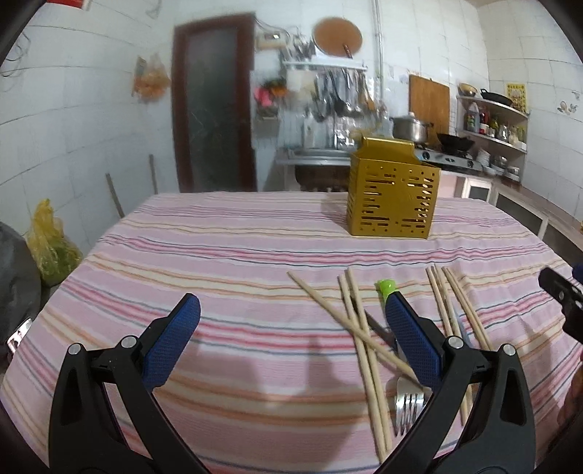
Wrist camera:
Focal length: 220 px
Estimate the camera's range to the striped tablecloth located at (226, 248). I need it in centimeters. Round it.
33 cm
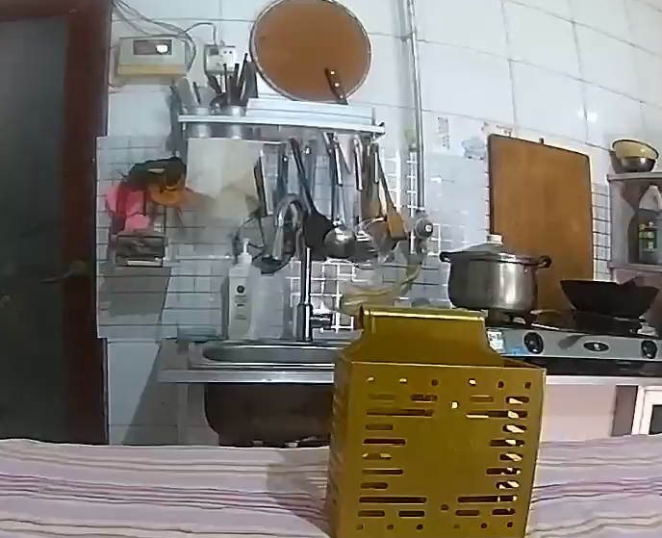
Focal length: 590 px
Estimate the camera's range to the gold caddy located at (434, 450). I need it in centimeters. Round it.
40 cm
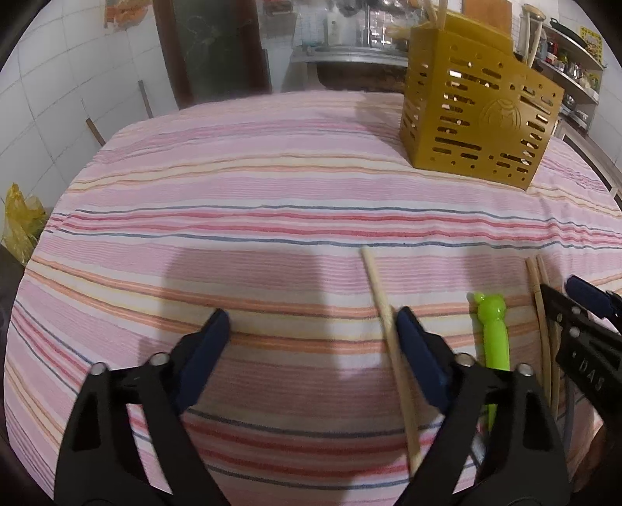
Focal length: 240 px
Estimate the camera's range to the pink striped cloth located at (272, 195). I need it in centimeters. Round it.
17 cm
